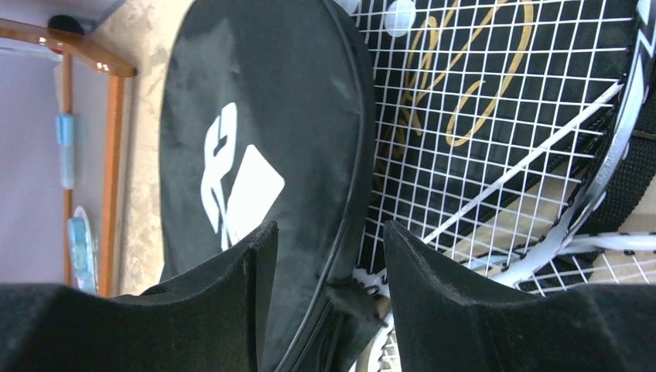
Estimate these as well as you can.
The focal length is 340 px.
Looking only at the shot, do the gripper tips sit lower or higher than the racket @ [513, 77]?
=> lower
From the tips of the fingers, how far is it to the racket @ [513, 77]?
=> around 10.2 cm
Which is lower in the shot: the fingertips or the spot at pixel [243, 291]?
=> the spot at pixel [243, 291]
